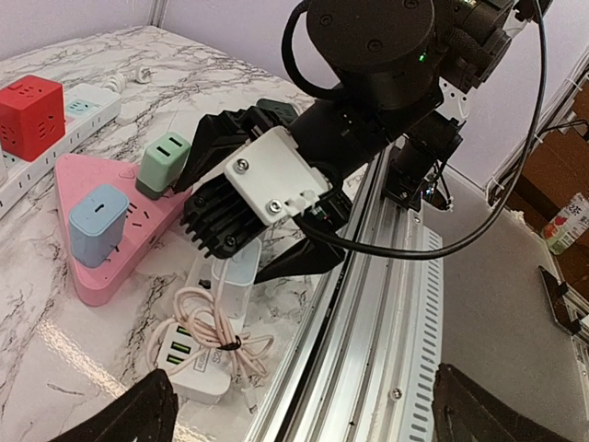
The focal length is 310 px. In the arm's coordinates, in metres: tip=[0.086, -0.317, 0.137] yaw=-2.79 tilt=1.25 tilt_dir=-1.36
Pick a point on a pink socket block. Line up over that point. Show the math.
Pink socket block: pixel (80, 174)
Where the gripper would land: (230, 432)
Error right in the picture: about -0.169 m
Error up in the picture: about 0.159 m
Picture right, in the arm's axes = (cos(yaw), sin(yaw)) = (cos(-2.79), sin(-2.79)) = (-0.939, -0.344)
Picture up, in the arm's axes = (-sin(yaw), cos(yaw)) = (0.344, -0.939)
Move = error right * picture right + error up * picture up = -0.169 * (-0.939, -0.344) + 0.159 * (0.344, -0.939) = (0.213, -0.091) m
Target = tip + move = (0.086, -0.317) + (0.213, -0.091) = (0.299, -0.408) m
Length of the move = sqrt(0.213^2 + (-0.091)^2) = 0.232 m
Lined up before the move (within 0.02 m)? 0.232 >= 0.02, so no
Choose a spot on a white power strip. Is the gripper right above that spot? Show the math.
White power strip: pixel (93, 106)
Where the gripper would land: (230, 432)
Error right in the picture: about -0.235 m
Error up in the picture: about 0.293 m
Picture right, in the arm's axes = (cos(yaw), sin(yaw)) = (cos(-2.79), sin(-2.79)) = (-0.939, -0.344)
Picture up, in the arm's axes = (-sin(yaw), cos(yaw)) = (0.344, -0.939)
Move = error right * picture right + error up * picture up = -0.235 * (-0.939, -0.344) + 0.293 * (0.344, -0.939) = (0.321, -0.194) m
Target = tip + move = (0.086, -0.317) + (0.321, -0.194) = (0.407, -0.511) m
Length of the move = sqrt(0.321^2 + (-0.194)^2) = 0.375 m
Lined up (within 0.02 m)? 0.375 >= 0.02, so no
